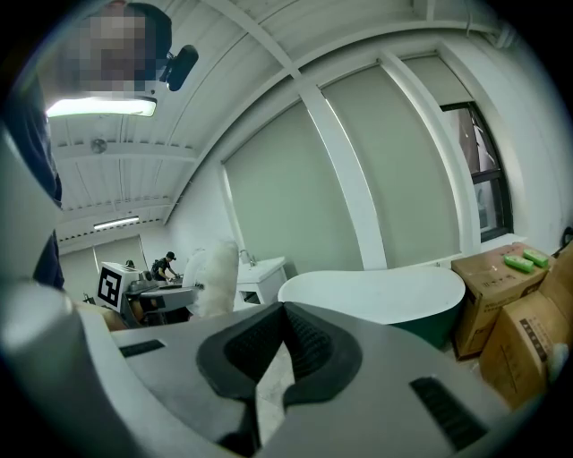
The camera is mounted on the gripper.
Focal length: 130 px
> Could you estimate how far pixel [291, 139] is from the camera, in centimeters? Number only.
136.0
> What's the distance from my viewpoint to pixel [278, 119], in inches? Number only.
54.7
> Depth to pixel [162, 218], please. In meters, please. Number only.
3.548
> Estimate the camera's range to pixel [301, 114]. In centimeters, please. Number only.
124.5
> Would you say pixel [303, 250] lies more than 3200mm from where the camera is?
No
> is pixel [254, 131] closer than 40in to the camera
No
